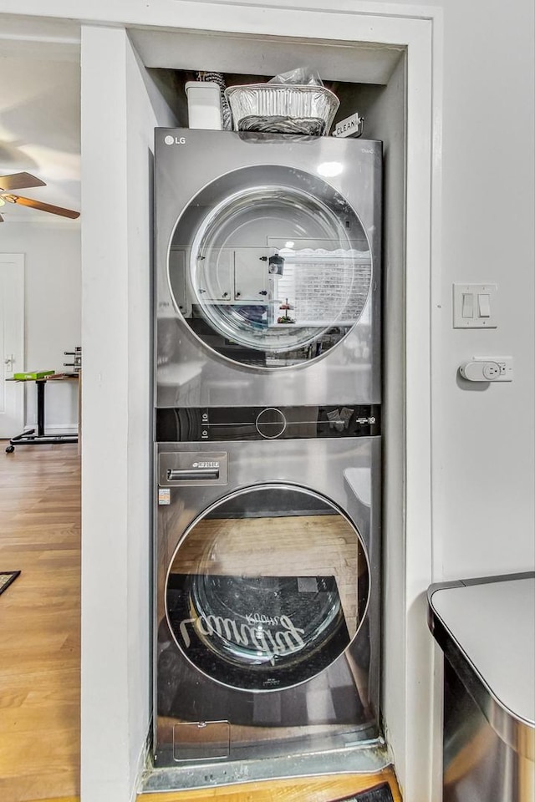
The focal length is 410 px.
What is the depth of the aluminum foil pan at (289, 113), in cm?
103.9
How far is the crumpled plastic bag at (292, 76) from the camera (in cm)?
104.3
